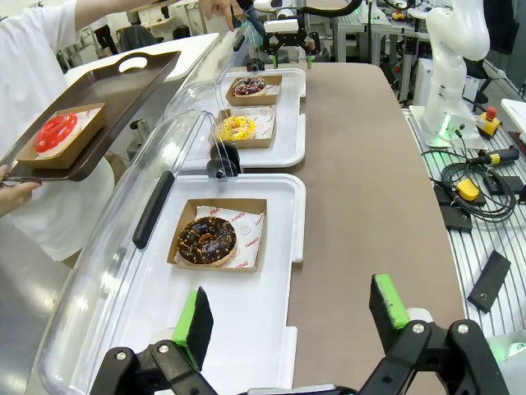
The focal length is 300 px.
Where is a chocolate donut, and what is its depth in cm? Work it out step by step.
Pixel: (207, 240)
Edges: (178, 238), (235, 243)
Size in pixels = √((235 − 178)² + (243 − 238)²) = 57 px
Actual size ≈ 9.1 cm
Depth = focal length × actual size ÷ size in pixels = 300 × 9.1 ÷ 57 = 47.9 cm
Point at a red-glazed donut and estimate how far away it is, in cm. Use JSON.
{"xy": [52, 137], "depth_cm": 35.5}
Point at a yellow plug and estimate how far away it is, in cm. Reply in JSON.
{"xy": [466, 188], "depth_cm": 63.3}
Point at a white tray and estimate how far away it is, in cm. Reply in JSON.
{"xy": [251, 354], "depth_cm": 35.2}
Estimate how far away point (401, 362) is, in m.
0.07
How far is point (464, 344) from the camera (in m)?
0.07
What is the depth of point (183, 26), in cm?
385.2
